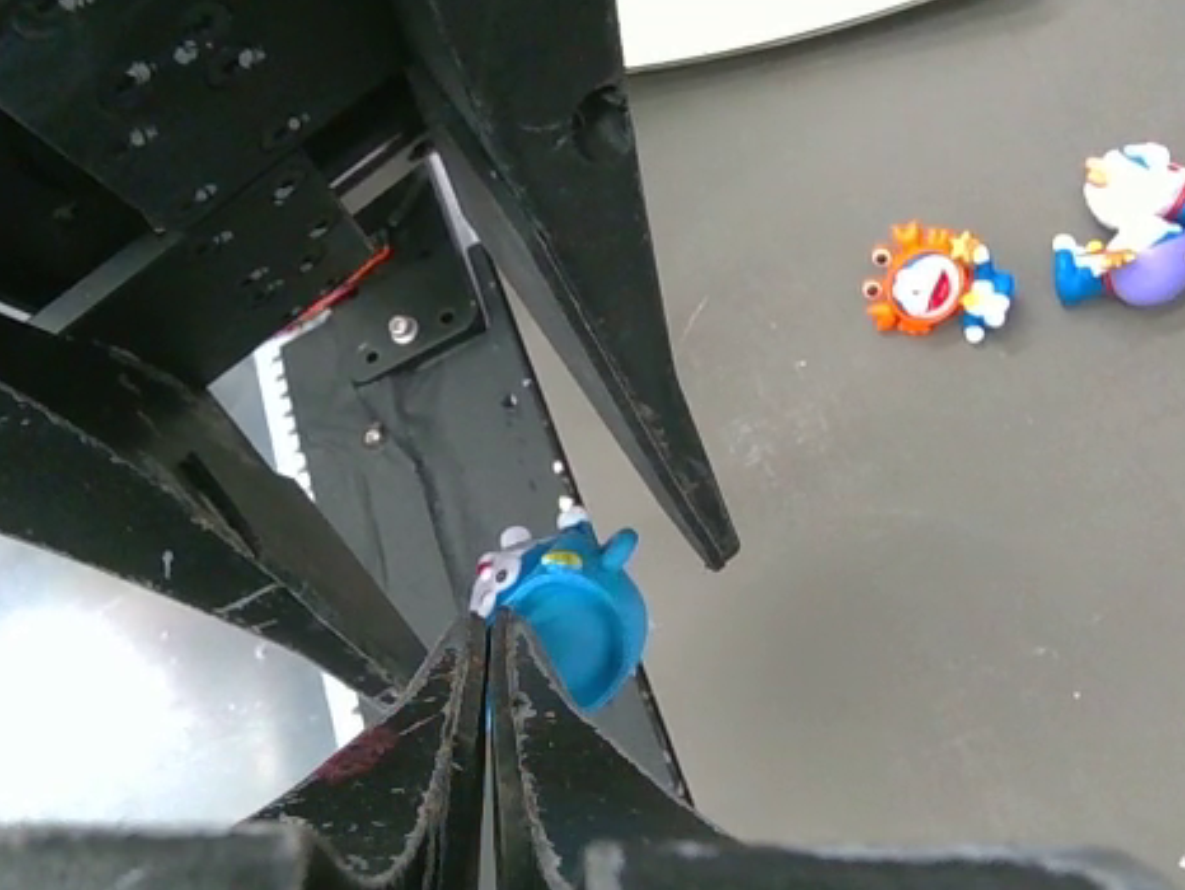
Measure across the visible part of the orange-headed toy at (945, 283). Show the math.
Physical size: about 4.6 cm
Edge pixels: (881, 272), (1014, 296)
Apparent size = sqrt((1014 - 881)^2 + (296 - 272)^2) = 135 px
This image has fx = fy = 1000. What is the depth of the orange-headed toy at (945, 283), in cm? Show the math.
Distance from the camera = focal length * physical size / apparent size = 1000 * 4.6 / 135 = 34.1 cm
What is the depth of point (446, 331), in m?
0.453
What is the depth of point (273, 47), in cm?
10.9
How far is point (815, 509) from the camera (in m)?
0.373
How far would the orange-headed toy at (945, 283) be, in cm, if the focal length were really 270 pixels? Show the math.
Distance from the camera = focal length * physical size / apparent size = 270 * 4.6 / 135 = 9.2 cm
